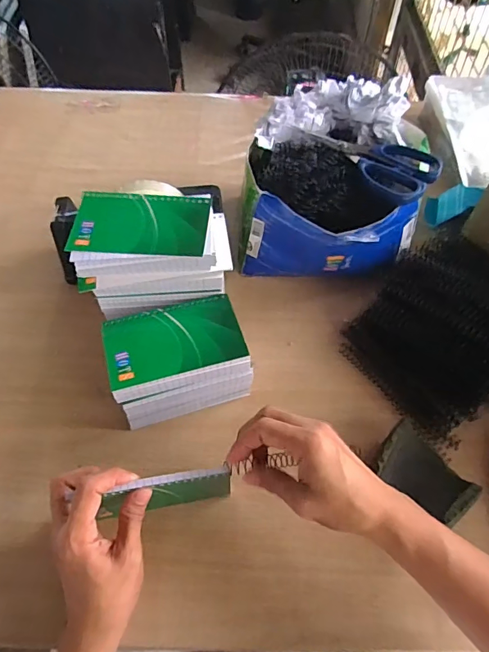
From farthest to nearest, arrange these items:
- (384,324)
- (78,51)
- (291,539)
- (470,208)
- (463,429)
(78,51), (470,208), (384,324), (463,429), (291,539)

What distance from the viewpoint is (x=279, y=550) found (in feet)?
1.300

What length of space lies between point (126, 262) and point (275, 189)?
18.7 cm

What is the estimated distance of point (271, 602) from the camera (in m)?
0.376

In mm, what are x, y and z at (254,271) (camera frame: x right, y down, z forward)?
(13, -70, 562)

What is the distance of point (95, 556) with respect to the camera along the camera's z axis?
32.1 cm

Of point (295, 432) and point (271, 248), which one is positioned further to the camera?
point (271, 248)

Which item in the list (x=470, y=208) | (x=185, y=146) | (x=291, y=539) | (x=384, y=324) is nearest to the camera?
(x=291, y=539)

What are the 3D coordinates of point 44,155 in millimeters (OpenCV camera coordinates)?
(-340, -291, 749)

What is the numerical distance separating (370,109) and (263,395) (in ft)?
1.181

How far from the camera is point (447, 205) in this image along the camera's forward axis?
0.604 m

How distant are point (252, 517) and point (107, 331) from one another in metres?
0.226

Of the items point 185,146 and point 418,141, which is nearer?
point 418,141

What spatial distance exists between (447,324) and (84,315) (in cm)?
42.5

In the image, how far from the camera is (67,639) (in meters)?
0.317

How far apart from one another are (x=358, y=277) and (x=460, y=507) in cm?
26.9

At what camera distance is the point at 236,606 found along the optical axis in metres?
0.376

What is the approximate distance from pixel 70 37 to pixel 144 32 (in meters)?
0.351

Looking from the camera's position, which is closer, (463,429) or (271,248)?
(463,429)

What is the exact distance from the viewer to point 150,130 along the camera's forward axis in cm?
78.0

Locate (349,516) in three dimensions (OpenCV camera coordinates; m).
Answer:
(0.074, 0.135, 0.313)

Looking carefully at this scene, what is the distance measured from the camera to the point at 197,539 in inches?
15.78

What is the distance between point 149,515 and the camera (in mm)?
406
